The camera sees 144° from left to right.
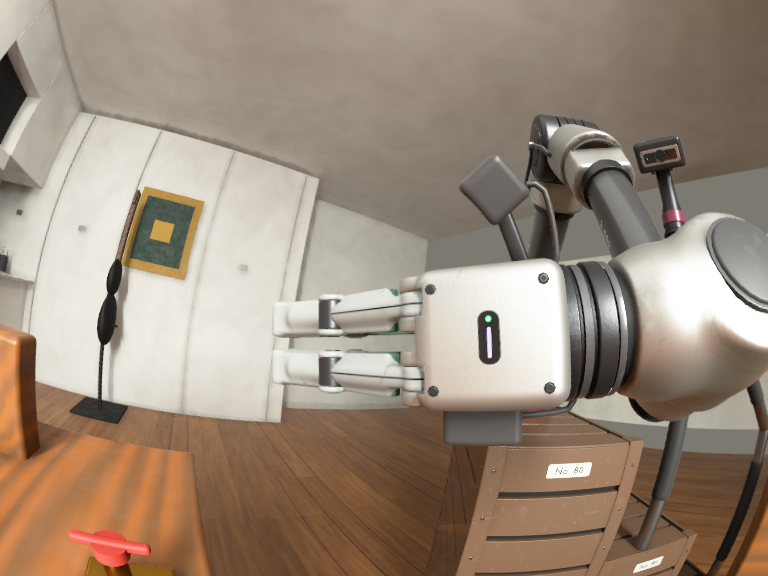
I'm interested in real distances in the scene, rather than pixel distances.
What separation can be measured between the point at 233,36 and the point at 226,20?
145mm

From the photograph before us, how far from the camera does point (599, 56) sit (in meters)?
1.13

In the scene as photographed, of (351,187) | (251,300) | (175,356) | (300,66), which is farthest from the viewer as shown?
(351,187)

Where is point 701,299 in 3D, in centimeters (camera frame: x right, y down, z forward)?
(11.7, 0.4, 6.9)

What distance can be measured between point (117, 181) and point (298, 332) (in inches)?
126.19

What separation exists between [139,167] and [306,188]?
1.81 metres

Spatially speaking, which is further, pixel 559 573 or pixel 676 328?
pixel 559 573

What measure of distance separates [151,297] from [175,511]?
267.4 centimetres

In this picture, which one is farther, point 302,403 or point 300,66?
point 302,403

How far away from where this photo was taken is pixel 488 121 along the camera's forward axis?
203.7 centimetres

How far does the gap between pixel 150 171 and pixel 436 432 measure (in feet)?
13.37

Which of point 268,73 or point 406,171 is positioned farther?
point 406,171

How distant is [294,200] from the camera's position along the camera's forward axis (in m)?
3.04

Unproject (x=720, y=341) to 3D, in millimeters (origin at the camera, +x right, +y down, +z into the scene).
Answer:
(125, 20, 62)

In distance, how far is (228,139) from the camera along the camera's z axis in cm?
255.8

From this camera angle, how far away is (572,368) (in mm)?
97

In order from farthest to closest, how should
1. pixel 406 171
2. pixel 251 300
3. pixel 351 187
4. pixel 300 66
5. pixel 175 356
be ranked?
pixel 351 187 > pixel 406 171 > pixel 251 300 > pixel 175 356 > pixel 300 66

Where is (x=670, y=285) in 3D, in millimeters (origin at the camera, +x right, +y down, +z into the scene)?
(107, -1, 79)

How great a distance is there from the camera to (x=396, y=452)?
2426 mm

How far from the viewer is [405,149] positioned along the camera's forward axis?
2.60 meters

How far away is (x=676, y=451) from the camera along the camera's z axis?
0.28m

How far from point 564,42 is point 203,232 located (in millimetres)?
3182

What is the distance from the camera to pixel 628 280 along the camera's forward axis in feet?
0.31
